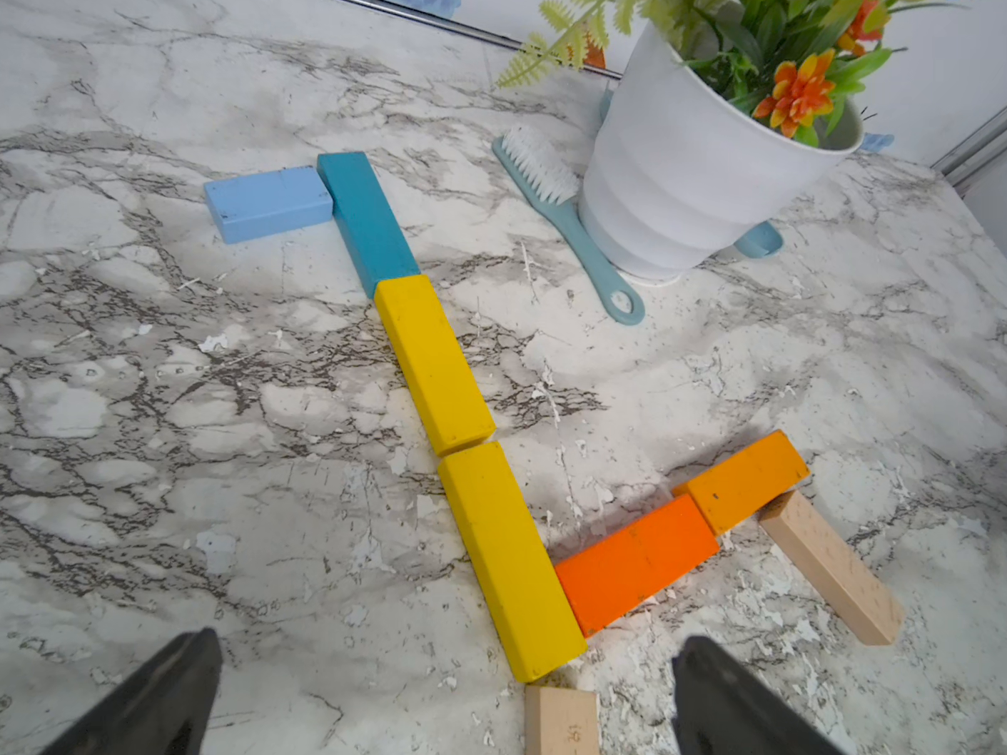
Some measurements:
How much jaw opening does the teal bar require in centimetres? Approx. 3.2 cm.
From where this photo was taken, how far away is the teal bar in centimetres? Approx. 26.7 cm.
